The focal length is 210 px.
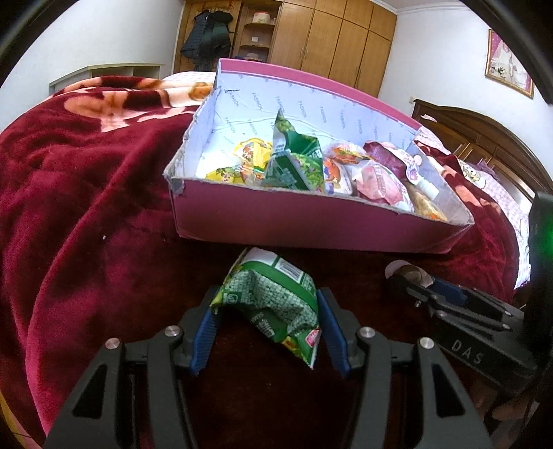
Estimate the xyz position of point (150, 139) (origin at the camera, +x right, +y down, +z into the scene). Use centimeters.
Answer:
(-10.6, -8.8, 15.7)

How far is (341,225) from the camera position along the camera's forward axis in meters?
0.121

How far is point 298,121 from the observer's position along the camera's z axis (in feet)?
0.740

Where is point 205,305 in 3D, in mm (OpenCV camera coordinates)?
(-29, 33, 93)

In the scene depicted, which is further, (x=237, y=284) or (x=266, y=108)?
(x=266, y=108)

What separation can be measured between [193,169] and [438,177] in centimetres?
28.5

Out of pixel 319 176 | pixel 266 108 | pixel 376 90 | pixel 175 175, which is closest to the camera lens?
pixel 175 175

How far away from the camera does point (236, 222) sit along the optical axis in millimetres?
114

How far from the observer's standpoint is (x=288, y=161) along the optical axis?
0.103m

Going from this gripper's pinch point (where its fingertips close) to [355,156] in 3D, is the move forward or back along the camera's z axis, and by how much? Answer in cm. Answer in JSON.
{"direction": "forward", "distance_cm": 4.7}

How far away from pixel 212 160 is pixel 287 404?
0.191 metres

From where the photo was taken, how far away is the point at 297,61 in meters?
2.001

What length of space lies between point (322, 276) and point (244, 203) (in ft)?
0.240

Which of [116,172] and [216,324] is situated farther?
[116,172]

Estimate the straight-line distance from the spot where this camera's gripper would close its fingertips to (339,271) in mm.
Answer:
54

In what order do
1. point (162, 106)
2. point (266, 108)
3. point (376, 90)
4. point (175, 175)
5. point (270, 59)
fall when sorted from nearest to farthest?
point (175, 175) → point (266, 108) → point (162, 106) → point (270, 59) → point (376, 90)

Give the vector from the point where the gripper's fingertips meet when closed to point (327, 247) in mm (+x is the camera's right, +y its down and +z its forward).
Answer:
(41, -27, 11)

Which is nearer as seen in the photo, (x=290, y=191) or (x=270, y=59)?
(x=290, y=191)

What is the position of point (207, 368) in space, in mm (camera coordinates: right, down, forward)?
(-27, 61, 81)

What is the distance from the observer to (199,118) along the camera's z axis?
0.141 meters

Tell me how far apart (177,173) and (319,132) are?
206 millimetres

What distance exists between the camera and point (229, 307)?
109 millimetres

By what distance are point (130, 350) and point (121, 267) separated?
56 mm

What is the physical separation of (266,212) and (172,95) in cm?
41.2

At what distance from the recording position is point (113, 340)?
0.062 meters

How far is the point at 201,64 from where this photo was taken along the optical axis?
2.224 metres

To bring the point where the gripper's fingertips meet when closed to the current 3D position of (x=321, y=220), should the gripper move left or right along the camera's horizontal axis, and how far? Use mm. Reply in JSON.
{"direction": "right", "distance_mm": 31}
